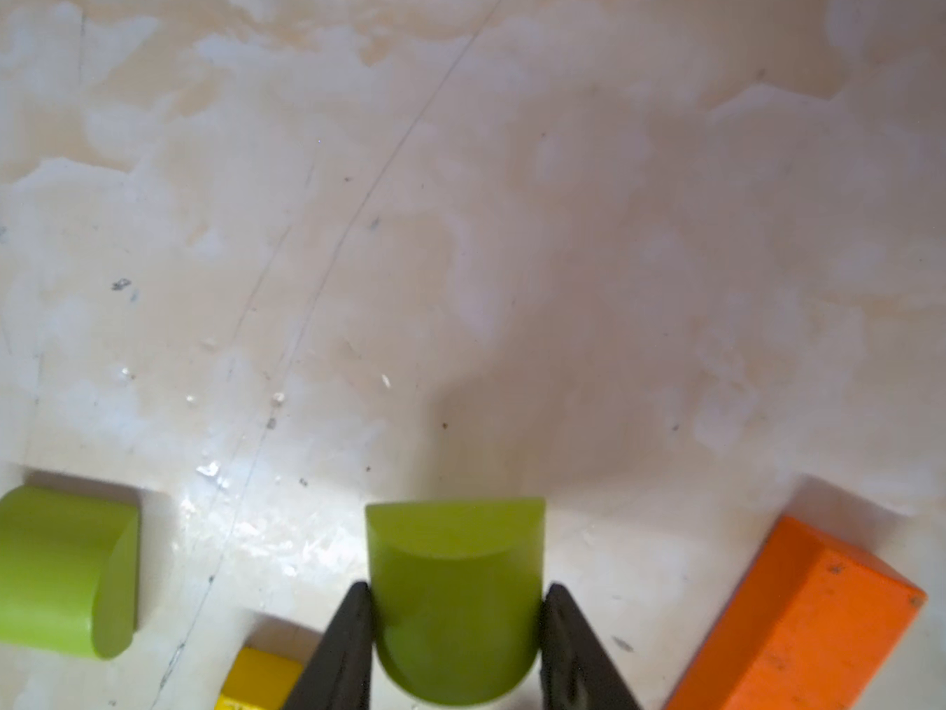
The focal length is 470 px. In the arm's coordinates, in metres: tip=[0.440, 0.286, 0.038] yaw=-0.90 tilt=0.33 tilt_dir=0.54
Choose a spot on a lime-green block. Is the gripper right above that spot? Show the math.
Lime-green block: pixel (455, 547)
Where the gripper would land: (440, 619)
Gap right in the picture ≈ 0.002 m
Gap up in the picture ≈ 0.017 m
Picture right, in the arm's axes = (cos(yaw), sin(yaw)) = (cos(-0.90), sin(-0.90)) = (0.622, -0.783)
Picture up, in the arm's axes = (-sin(yaw), cos(yaw)) = (0.783, 0.622)
Move = gap right × picture right + gap up × picture up = 0.002 × (0.622, -0.783) + 0.017 × (0.783, 0.622) = (0.015, 0.009) m
Goal = tip + move = (0.440, 0.286) + (0.015, 0.009) = (0.455, 0.295) m
Distance to move = √(0.015² + 0.009²) = 0.017 m
Lined up (within 0.02 m)? 0.017 < 0.02, so yes
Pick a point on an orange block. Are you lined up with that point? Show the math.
Orange block: pixel (785, 648)
Where the gripper would land: (440, 619)
Gap right in the picture ≈ 0.083 m
Gap up in the picture ≈ -0.017 m
Picture right, in the arm's axes = (cos(yaw), sin(yaw)) = (cos(-0.90), sin(-0.90)) = (0.622, -0.783)
Picture up, in the arm's axes = (-sin(yaw), cos(yaw)) = (0.783, 0.622)
Move = gap right × picture right + gap up × picture up = 0.083 × (0.622, -0.783) + (-0.017) × (0.783, 0.622) = (0.038, -0.076) m
Goal = tip + move = (0.440, 0.286) + (0.038, -0.076) = (0.478, 0.210) m
Distance to move = √(0.038² + (-0.076)²) = 0.085 m
Lined up (within 0.02 m)? 0.085 ≥ 0.02, so no
